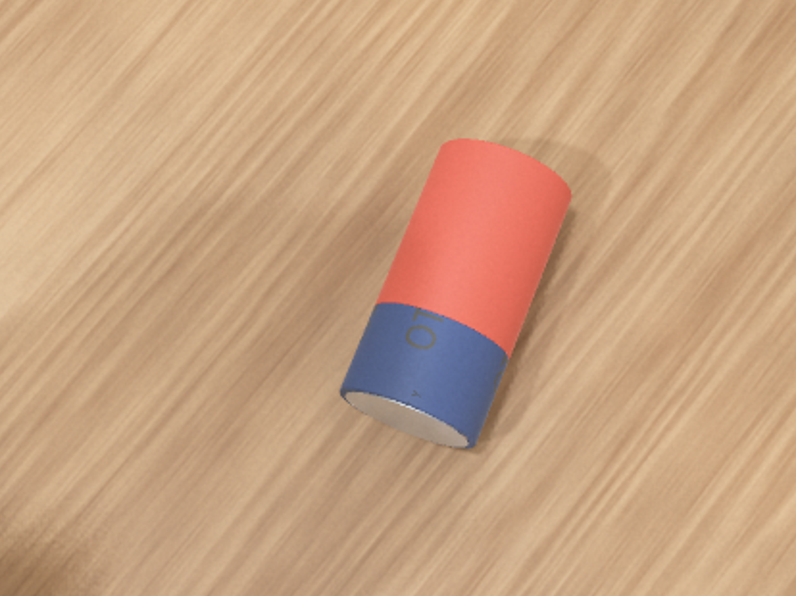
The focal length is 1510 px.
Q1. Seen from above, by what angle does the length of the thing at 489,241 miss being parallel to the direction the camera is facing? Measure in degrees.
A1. 18

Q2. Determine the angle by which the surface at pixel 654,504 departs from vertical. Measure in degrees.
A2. 90

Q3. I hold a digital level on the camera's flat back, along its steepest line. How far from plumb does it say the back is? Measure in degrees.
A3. 74

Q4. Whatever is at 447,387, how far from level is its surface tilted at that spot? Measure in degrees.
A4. 23

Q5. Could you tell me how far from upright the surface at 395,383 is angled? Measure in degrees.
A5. 74

